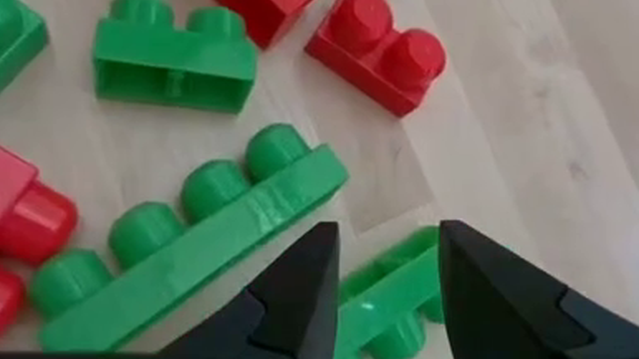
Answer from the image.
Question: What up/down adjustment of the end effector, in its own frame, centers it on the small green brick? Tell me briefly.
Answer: About 0.080m down.

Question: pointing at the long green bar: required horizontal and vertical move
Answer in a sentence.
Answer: I'd say 0.064m to the left and 0.048m down.

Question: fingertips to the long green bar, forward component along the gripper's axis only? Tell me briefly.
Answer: About 0.078m.

